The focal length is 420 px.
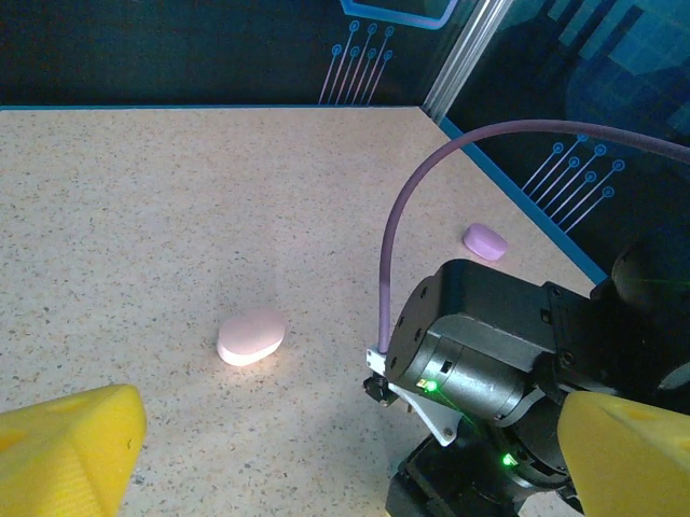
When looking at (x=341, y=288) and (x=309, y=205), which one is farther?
(x=309, y=205)

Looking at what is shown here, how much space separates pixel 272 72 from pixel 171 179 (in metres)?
0.26

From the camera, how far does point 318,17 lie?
1.965ft

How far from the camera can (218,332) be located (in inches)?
14.55

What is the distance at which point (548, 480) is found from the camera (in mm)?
218

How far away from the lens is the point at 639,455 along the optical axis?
67 millimetres

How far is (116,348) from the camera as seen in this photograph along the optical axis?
32.9 cm

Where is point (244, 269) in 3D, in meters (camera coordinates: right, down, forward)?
(-0.102, 0.012, 0.424)

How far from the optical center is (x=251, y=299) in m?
0.40

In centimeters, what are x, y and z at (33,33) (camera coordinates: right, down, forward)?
(-32.9, -23.7, 44.0)

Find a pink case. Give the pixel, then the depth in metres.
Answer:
(251,335), 0.351 metres

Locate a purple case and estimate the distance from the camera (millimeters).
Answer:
[484, 241], 564 millimeters

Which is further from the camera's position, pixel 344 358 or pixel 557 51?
pixel 557 51

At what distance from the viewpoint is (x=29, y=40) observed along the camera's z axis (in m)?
0.44

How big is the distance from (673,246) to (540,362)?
0.07 metres

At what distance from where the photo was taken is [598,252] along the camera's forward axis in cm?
69.1

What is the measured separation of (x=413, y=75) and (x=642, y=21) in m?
0.35

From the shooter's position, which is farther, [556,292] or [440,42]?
[440,42]

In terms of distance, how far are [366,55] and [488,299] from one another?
24.77 inches
